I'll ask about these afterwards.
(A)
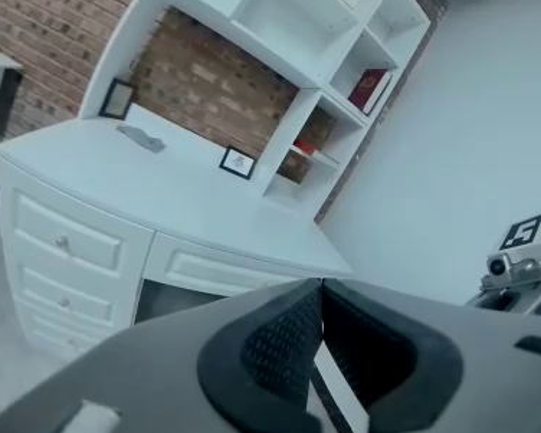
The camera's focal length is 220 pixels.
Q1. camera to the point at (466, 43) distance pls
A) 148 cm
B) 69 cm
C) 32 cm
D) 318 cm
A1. B

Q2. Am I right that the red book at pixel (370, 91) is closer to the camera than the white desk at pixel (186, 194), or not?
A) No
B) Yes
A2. A

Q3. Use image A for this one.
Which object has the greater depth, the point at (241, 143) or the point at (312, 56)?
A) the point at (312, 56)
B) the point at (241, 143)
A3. B

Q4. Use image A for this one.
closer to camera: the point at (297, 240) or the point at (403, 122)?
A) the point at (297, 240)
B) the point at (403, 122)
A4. A

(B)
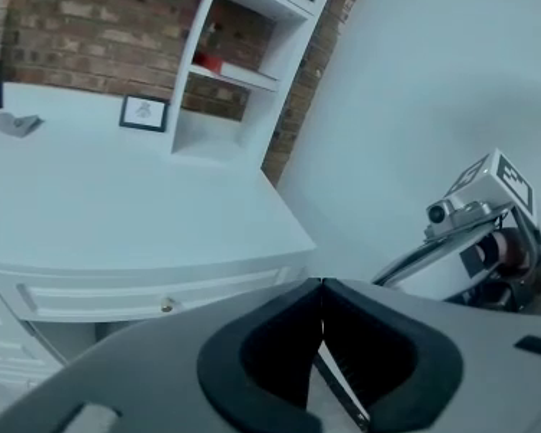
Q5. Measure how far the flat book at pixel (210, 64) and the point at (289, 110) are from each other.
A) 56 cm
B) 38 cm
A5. A

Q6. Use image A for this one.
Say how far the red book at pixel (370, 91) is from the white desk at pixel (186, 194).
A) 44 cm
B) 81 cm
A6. B

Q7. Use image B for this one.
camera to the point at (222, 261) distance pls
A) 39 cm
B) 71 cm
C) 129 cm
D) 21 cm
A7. A

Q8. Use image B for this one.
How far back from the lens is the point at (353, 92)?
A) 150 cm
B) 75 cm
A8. B

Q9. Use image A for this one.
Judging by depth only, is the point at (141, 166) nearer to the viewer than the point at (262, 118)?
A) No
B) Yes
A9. B

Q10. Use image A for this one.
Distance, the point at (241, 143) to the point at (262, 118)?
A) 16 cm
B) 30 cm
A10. A

